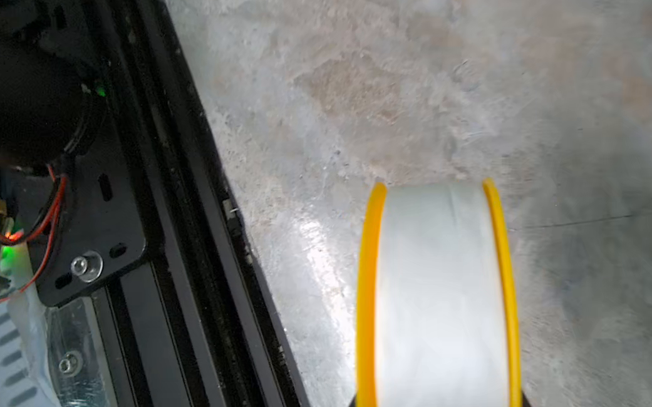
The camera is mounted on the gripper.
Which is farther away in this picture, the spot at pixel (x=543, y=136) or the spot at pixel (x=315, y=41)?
spot at pixel (x=315, y=41)
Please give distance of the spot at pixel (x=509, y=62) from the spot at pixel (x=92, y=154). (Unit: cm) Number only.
23.6
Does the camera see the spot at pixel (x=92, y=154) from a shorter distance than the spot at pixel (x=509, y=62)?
No.
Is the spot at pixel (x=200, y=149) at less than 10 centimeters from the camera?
No.
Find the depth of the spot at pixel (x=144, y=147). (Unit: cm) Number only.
27.6
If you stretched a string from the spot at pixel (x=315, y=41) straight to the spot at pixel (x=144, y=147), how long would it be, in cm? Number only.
11.5
